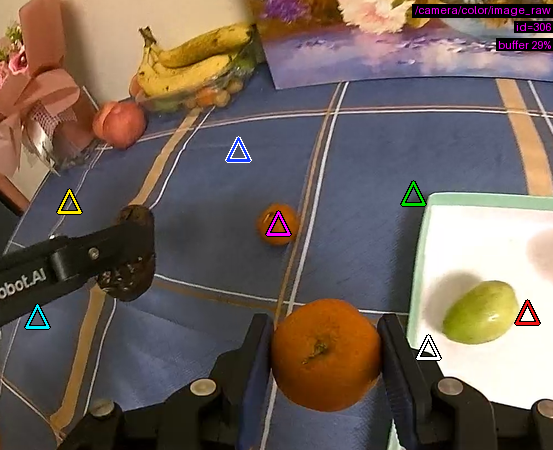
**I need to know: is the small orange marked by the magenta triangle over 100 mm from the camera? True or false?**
true

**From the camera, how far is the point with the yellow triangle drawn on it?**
508 mm

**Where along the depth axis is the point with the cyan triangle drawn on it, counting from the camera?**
379 mm

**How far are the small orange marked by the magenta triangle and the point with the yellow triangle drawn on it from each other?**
427 mm

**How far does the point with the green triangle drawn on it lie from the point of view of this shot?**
274 mm

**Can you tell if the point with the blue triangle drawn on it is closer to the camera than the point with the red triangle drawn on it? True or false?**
false

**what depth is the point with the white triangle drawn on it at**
202 mm

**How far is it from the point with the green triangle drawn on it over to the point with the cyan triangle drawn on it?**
494 mm

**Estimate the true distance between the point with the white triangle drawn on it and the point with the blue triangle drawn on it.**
296 mm

